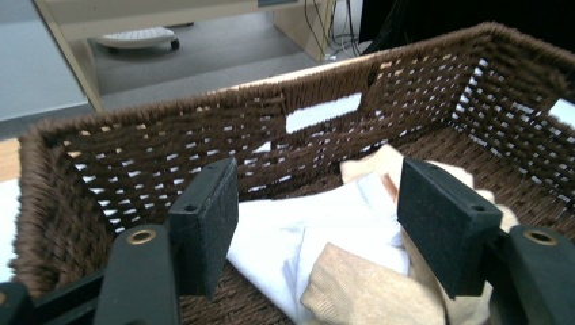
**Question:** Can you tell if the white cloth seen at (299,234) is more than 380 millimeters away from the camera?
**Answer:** no

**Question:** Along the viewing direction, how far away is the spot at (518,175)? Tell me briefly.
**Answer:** 297 millimeters or so.

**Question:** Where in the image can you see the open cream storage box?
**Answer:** I don't see any open cream storage box in this image.

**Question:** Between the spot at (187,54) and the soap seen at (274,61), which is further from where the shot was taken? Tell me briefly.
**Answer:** I don't see the soap anywhere in the frame.

